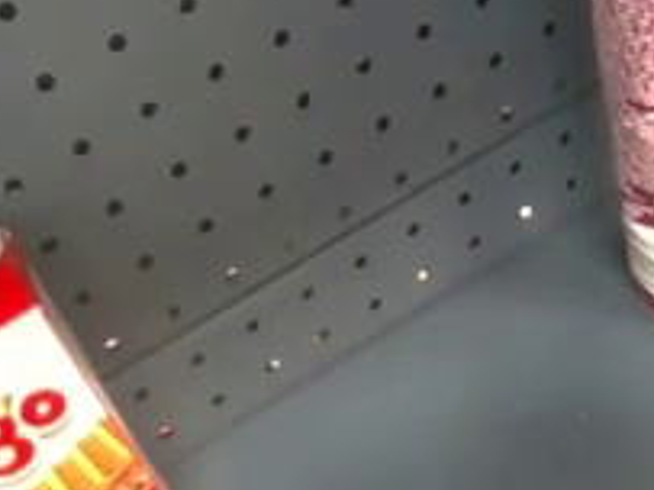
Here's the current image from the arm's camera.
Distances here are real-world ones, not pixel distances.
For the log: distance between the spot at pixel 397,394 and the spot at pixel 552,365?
Measured point to point, the spot at pixel 397,394 and the spot at pixel 552,365 are 6.0 centimeters apart.
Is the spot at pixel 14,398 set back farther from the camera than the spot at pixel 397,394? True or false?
false
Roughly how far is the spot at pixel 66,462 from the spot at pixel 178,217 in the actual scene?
The vector from the spot at pixel 66,462 to the spot at pixel 178,217 has a length of 9.3 centimeters.
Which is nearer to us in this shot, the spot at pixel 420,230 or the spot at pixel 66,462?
In this photo, of the spot at pixel 420,230 and the spot at pixel 66,462, the one closer to the camera is the spot at pixel 66,462.
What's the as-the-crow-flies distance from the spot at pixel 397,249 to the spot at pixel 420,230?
A string stretched from the spot at pixel 397,249 to the spot at pixel 420,230 would measure 1.2 centimeters.
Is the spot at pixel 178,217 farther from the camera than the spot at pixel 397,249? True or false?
false
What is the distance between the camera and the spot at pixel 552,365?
The distance between the lens and the spot at pixel 552,365 is 40.1 centimeters.
